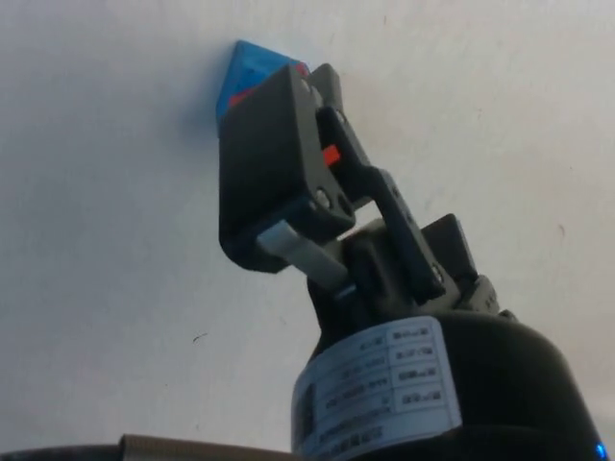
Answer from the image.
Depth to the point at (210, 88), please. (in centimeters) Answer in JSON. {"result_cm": 40.1}
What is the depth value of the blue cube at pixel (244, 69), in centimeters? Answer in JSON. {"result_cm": 34.7}
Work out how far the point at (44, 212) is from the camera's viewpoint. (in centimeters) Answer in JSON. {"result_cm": 43.9}
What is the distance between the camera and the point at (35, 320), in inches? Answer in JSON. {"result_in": 19.6}
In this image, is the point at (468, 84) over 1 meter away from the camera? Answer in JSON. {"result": false}
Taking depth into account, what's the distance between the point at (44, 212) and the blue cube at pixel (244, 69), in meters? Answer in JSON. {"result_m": 0.201}
